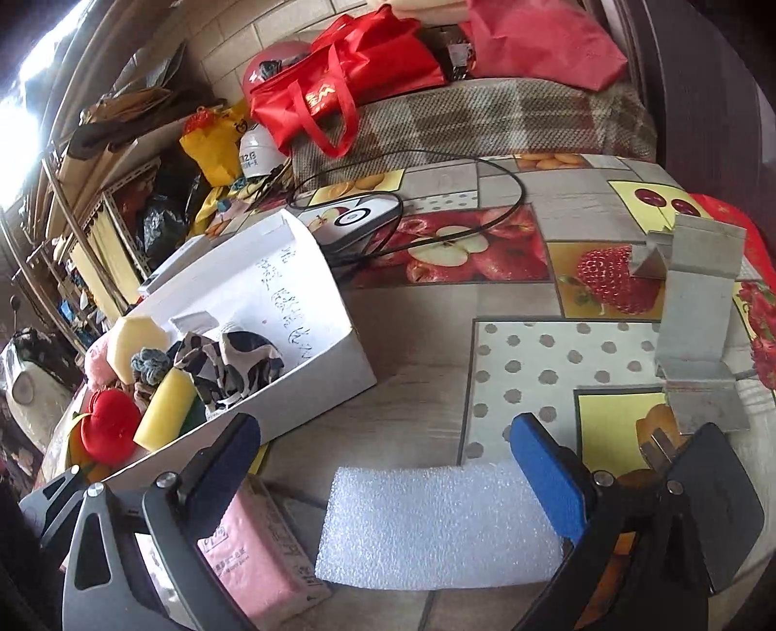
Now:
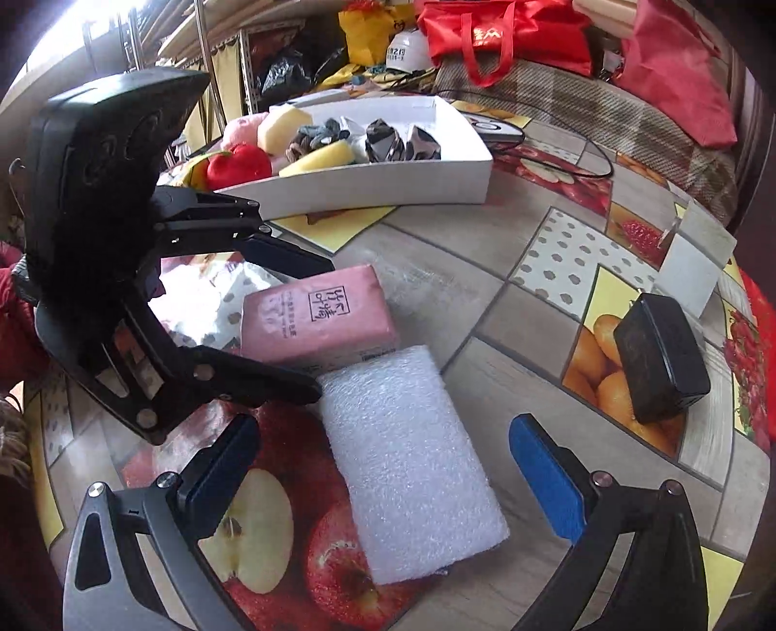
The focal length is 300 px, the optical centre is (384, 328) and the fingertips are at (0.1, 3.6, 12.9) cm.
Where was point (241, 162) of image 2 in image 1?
[101, 425]
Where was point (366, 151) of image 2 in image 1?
[197, 387]
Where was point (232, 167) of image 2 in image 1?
[96, 434]
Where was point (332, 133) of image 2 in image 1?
[163, 359]
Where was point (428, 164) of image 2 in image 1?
[263, 394]
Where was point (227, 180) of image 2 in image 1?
[99, 453]
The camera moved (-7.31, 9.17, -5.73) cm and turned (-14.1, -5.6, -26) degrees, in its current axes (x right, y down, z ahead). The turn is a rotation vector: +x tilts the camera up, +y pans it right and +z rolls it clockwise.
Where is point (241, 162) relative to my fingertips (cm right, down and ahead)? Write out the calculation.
In image 1: (101, 425)
Lens distortion: too large to triangulate
Depth by eye: about 22.1 cm
Right of the camera: about -13.2 cm
Down from the camera: about -15.2 cm
From the fingertips = (right, down, depth) - fingertips = (-13.2, -15.2, 22.1) - (0.1, 3.6, 12.9) = (-13.3, -18.8, 9.2) cm
Between the fingers? no
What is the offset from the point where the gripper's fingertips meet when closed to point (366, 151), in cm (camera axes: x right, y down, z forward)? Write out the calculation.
In image 1: (197, 387)
Lens distortion: too large to triangulate
Depth by eye: about 21.1 cm
Right of the camera: about -1.4 cm
Down from the camera: about -14.3 cm
From the fingertips = (right, down, depth) - fingertips = (-1.4, -14.3, 21.1) - (0.1, 3.6, 12.9) = (-1.5, -17.9, 8.2) cm
Between the fingers? no
